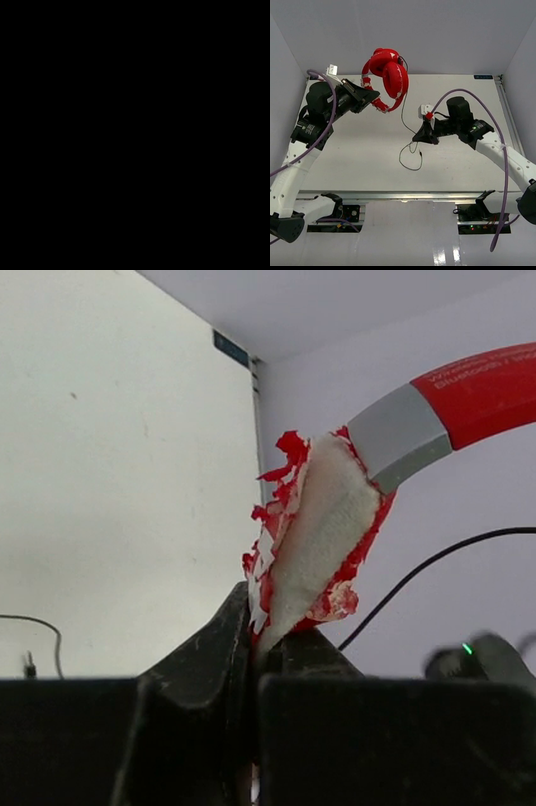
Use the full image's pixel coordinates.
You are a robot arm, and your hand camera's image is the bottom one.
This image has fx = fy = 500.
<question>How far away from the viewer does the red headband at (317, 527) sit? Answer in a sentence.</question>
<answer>Looking through the camera, the red headband at (317, 527) is about 8.7 cm away.</answer>
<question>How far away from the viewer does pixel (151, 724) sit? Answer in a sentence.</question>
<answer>Looking through the camera, pixel (151, 724) is about 4.4 cm away.</answer>
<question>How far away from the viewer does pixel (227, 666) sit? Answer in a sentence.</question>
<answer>Looking through the camera, pixel (227, 666) is about 8.5 cm away.</answer>
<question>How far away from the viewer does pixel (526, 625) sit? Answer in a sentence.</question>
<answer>Looking through the camera, pixel (526, 625) is about 72.5 cm away.</answer>
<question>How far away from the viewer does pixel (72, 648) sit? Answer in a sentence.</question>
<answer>Looking through the camera, pixel (72, 648) is about 53.2 cm away.</answer>
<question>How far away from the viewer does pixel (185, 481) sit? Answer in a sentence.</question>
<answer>Looking through the camera, pixel (185, 481) is about 72.5 cm away.</answer>
